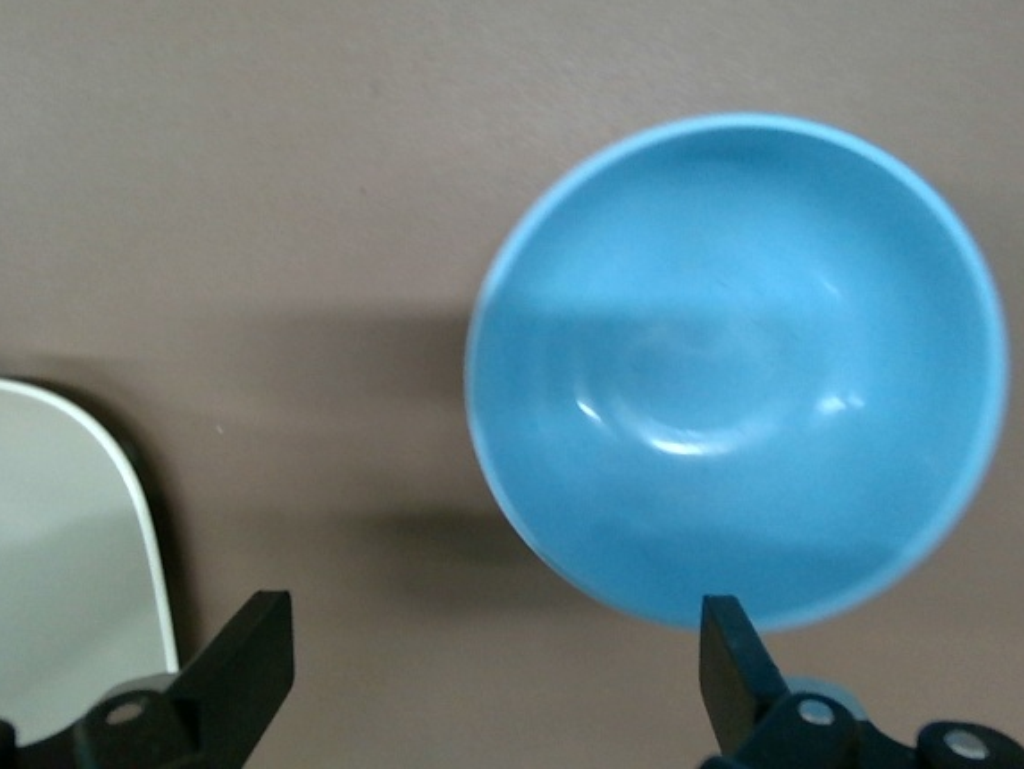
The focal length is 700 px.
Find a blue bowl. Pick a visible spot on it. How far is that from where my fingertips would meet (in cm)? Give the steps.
Where the fingertips would meet: at (500, 609), depth ≈ 16.4 cm
Blue bowl: at (738, 338), depth ≈ 22.0 cm
Forward = object depth - fingertip depth = 22.0 - 16.4 = 5.6 cm
Right of the fingertips ≈ 7.2 cm
Down from the fingertips ≈ -6.5 cm
Distance = √(forward² + right² + down²) = √(5.6² + 7.2² + (-6.5)²) = 11.2 cm
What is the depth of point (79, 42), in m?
0.218
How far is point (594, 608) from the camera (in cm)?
24.5
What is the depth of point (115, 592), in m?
0.225
